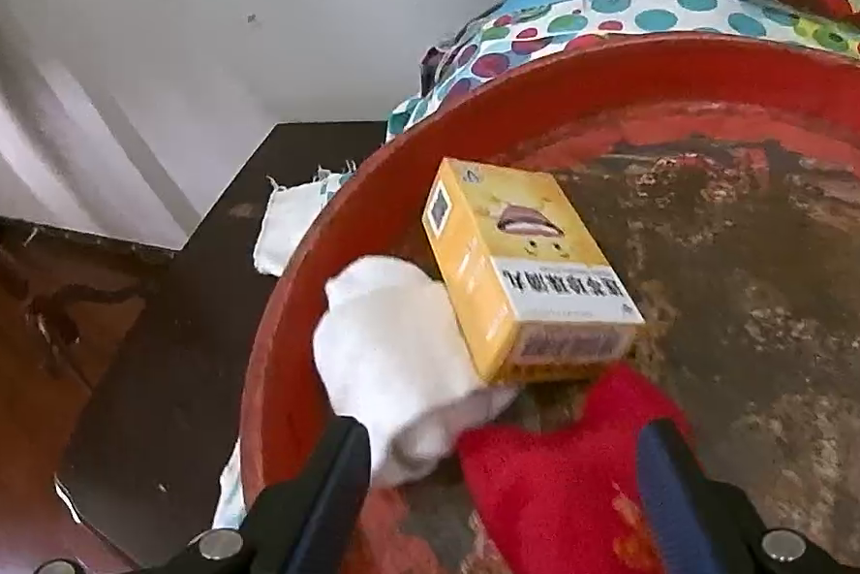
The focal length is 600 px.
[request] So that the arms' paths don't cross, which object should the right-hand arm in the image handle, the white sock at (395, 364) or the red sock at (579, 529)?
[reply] The red sock.
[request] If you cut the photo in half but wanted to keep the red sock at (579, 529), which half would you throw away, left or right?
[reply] Left.
